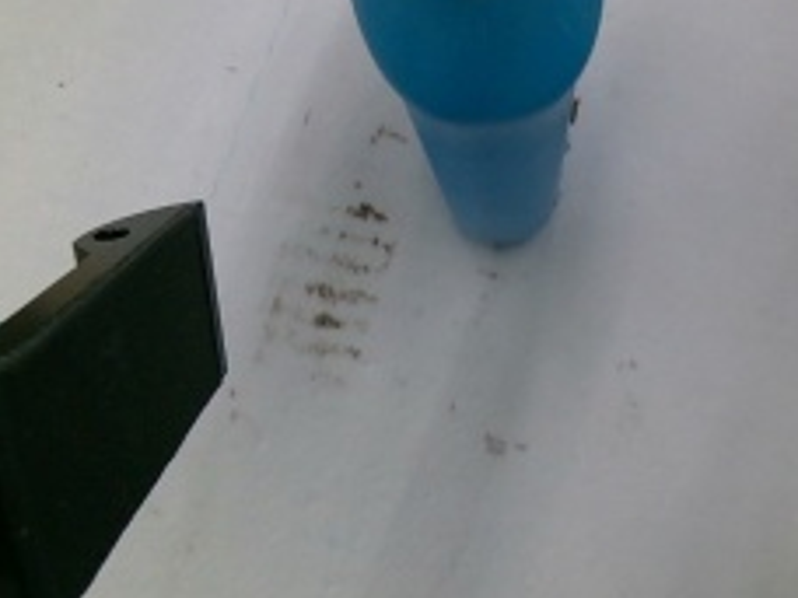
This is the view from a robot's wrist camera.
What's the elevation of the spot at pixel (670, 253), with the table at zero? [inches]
0.0 inches
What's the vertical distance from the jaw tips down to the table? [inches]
7.4 inches
